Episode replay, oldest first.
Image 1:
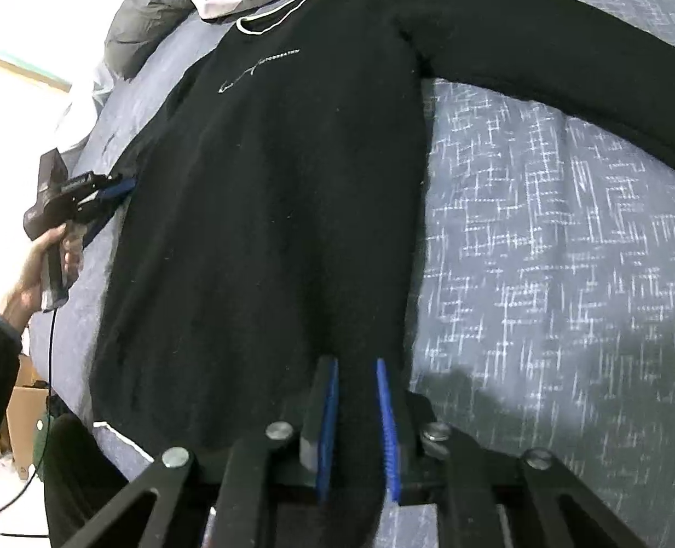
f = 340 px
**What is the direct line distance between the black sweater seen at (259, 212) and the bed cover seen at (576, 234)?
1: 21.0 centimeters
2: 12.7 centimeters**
1

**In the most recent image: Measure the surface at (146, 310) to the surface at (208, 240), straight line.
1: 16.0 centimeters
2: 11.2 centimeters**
2

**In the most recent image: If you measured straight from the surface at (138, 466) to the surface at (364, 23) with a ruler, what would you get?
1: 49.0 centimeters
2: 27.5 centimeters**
1

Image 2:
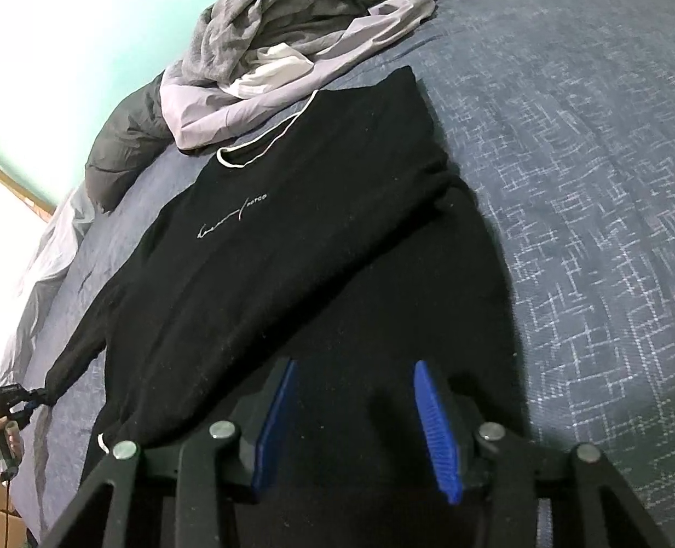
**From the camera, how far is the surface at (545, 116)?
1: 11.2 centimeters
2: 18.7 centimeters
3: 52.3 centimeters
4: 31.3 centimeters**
2

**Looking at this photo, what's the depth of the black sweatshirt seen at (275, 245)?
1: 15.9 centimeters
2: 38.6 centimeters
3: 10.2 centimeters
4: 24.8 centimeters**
4

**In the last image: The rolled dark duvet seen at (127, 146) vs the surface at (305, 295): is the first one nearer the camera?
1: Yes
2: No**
2

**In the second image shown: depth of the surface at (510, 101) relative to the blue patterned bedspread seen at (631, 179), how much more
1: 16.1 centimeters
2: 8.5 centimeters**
2

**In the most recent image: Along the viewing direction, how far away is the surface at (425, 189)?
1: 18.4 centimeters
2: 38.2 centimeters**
1

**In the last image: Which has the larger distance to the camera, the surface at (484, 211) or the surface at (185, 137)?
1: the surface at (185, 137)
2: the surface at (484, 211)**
1

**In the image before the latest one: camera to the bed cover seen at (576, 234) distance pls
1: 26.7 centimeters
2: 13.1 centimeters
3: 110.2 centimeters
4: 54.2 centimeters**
2

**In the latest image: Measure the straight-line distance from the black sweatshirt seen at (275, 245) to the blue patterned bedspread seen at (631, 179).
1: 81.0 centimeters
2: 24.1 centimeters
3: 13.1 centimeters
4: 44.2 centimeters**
2

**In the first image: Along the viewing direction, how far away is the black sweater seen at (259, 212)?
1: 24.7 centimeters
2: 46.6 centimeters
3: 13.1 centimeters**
1

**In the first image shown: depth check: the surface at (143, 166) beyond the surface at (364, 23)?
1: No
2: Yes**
2

